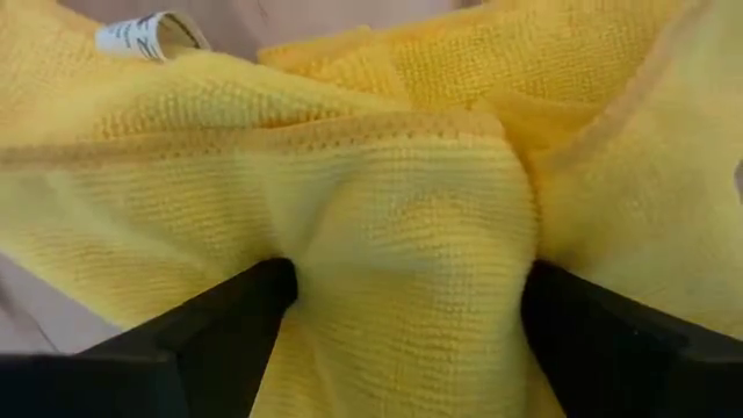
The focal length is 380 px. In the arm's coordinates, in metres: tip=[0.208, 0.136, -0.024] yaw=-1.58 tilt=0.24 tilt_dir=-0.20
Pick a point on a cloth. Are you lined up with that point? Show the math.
Cloth: at (406, 267)
Where the gripper would land: (408, 273)
Error right in the image ≈ -0.004 m
Error up in the image ≈ 0.008 m
Image right, in the arm's axes = (cos(yaw), sin(yaw)) = (cos(-1.58), sin(-1.58)) = (-0.009, -1.000)
Image up, in the arm's axes = (-sin(yaw), cos(yaw)) = (1.000, -0.009)
Move = error right × image right + error up × image up = -0.004 × (-0.009, -1.000) + 0.008 × (1.000, -0.009) = (0.008, 0.004) m
New position = tip + move = (0.208, 0.136) + (0.008, 0.004) = (0.216, 0.140) m
Length of the move = √(0.008² + 0.004²) = 0.009 m
Lined up (within 0.02 m)? 0.009 < 0.02, so yes
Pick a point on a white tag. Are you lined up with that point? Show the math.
White tag: at (149, 33)
Where the gripper would land: (408, 273)
Error right in the image ≈ -0.063 m
Error up in the image ≈ 0.060 m
Image right, in the arm's axes = (cos(yaw), sin(yaw)) = (cos(-1.58), sin(-1.58)) = (-0.009, -1.000)
Image up, in the arm's axes = (-sin(yaw), cos(yaw)) = (1.000, -0.009)
Move = error right × image right + error up × image up = -0.063 × (-0.009, -1.000) + 0.060 × (1.000, -0.009) = (0.061, 0.062) m
New position = tip + move = (0.208, 0.136) + (0.061, 0.062) = (0.269, 0.198) m
Length of the move = √(0.061² + 0.062²) = 0.087 m
Lined up (within 0.02 m)? 0.087 ≥ 0.02, so no
